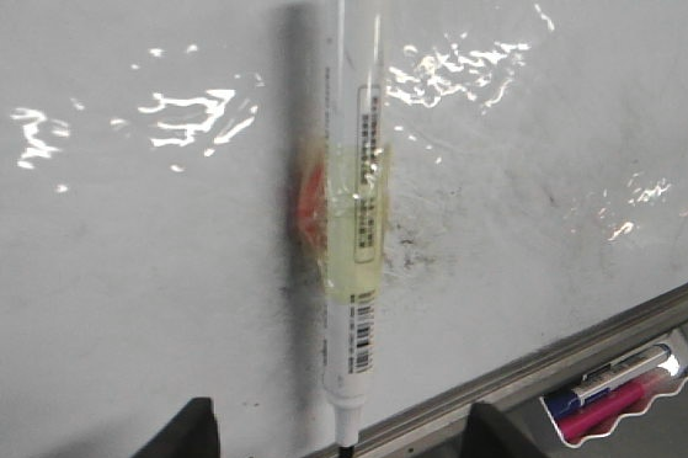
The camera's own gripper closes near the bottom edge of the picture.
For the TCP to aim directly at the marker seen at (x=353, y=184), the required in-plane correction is 0.1 inches to the right and 1.4 inches up.
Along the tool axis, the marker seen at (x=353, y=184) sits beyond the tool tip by 2.8 inches.
